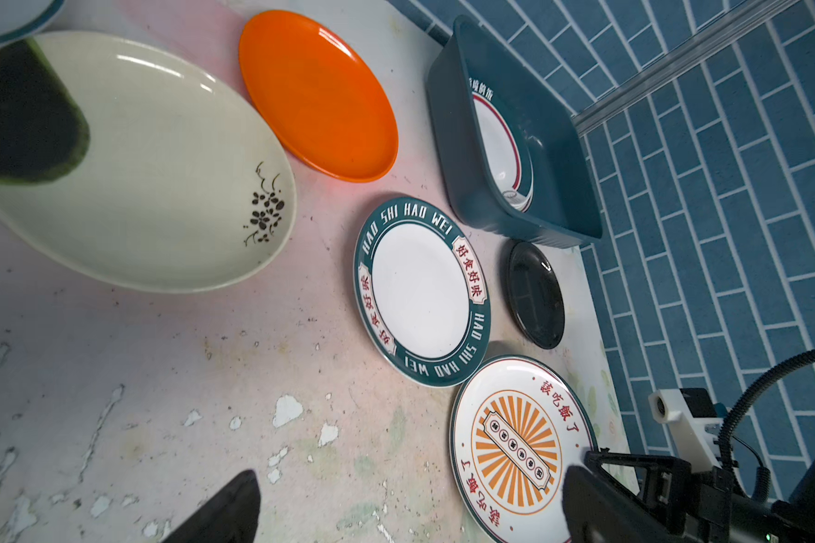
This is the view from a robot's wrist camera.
- Seen from the wrist camera, is moving the cream plate @ (158, 204) toward the dark teal plastic bin @ (463, 167) a move to the right or to the left?
= right
- Relative position in the image: is the black plate @ (534, 289) right or left of the cream plate @ (158, 204)?
= right
- depth check: moving the dark teal plastic bin @ (463, 167) to the cream plate @ (158, 204), does it go closer to the camera or farther from it?
= closer
